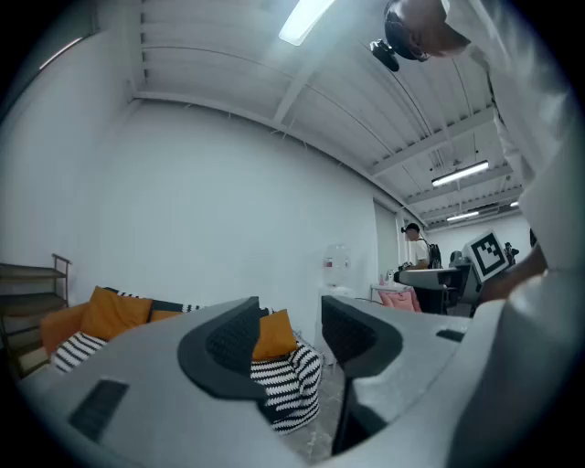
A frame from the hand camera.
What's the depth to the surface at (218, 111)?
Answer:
Somewhere near 1.34 meters.
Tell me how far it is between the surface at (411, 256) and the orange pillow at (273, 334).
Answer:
I get 4.26 meters.
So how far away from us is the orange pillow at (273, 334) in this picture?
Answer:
Around 0.78 meters.
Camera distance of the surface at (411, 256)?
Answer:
The depth is 3.14 meters.
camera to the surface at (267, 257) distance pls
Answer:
It's 1.30 meters away.
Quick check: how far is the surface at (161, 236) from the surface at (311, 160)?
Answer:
~1.99 meters
